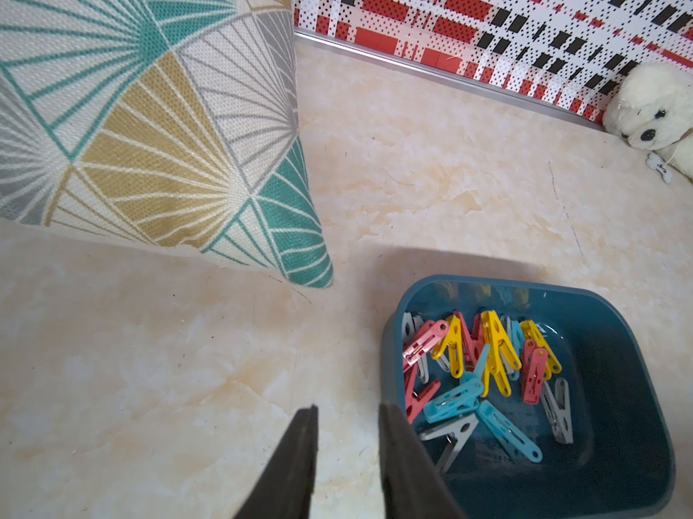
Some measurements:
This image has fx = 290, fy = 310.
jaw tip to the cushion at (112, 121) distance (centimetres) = 16.2
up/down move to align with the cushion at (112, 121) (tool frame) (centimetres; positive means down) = -7.9
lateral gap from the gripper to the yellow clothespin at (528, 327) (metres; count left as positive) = -0.195
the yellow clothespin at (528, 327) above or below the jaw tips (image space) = above
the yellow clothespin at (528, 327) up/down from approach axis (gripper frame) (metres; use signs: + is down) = 0.117
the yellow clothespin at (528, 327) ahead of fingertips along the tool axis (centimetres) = 18.5
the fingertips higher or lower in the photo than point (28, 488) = higher
